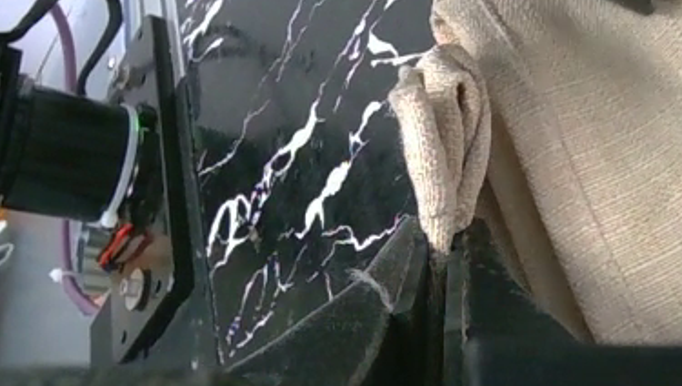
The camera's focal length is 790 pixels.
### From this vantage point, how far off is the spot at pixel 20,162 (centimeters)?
39 cm.

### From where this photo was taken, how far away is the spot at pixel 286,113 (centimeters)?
31 cm.

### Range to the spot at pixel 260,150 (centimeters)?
32 cm.

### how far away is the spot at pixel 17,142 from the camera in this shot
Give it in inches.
15 in.

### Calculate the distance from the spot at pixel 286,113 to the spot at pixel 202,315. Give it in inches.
4 in.

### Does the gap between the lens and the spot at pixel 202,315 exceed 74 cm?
No.

